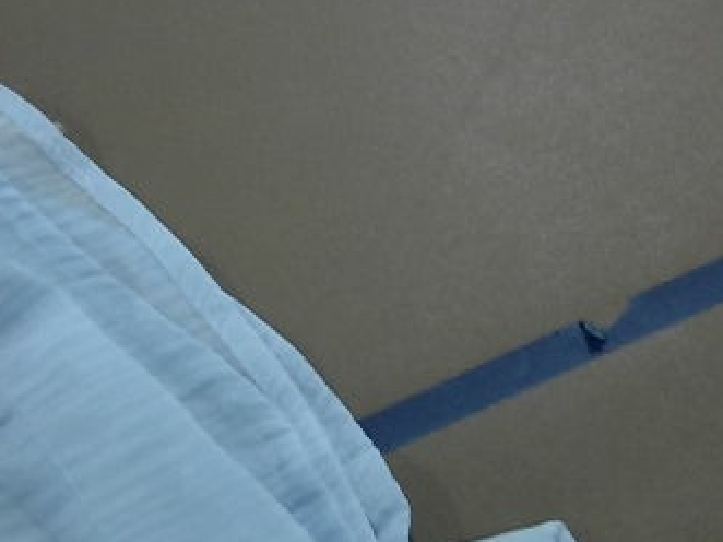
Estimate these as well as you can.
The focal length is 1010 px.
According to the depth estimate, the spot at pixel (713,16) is 26 cm from the camera.
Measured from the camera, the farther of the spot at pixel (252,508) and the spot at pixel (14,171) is the spot at pixel (14,171).
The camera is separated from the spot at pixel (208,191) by 26 cm.
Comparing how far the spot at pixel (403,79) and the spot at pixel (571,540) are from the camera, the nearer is the spot at pixel (571,540).
